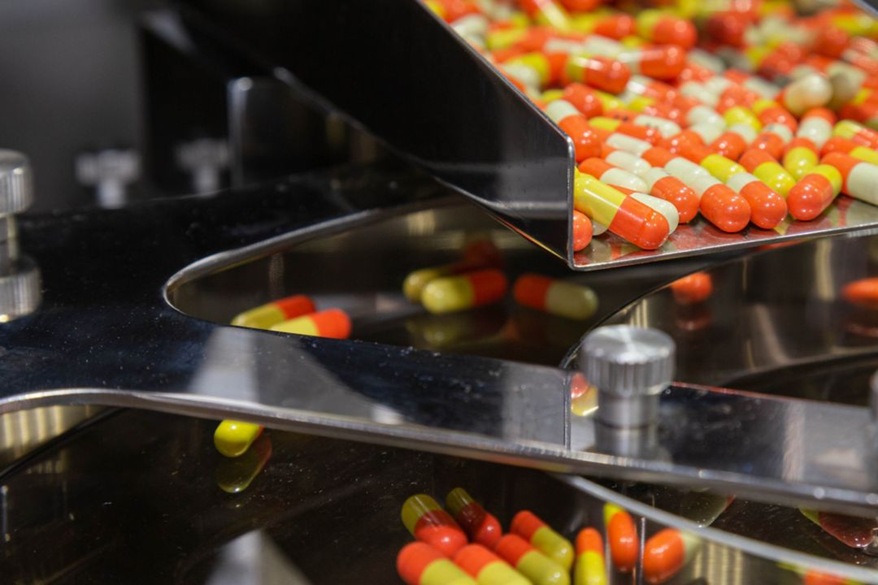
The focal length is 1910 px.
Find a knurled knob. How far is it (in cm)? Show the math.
Location: (628, 360)
Edges: (580, 356), (675, 363)
Span in pixels = √((675 − 580)² + (363 − 356)²) = 95 px
True span ≈ 1.8 cm
Distance from the camera = focal length × true span ÷ span in pixels = 1910 × 1.8 ÷ 95 = 36.2 cm
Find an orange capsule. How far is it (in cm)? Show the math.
Location: (621, 537)
Edges: (613, 504), (628, 570)
Span in pixels = √((628 − 613)² + (570 − 504)²) = 68 px
True span ≈ 1.3 cm
Distance from the camera = focal length × true span ÷ span in pixels = 1910 × 1.3 ÷ 68 = 36.5 cm
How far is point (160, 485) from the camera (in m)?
0.433
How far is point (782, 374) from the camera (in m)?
0.510
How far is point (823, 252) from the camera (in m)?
0.519
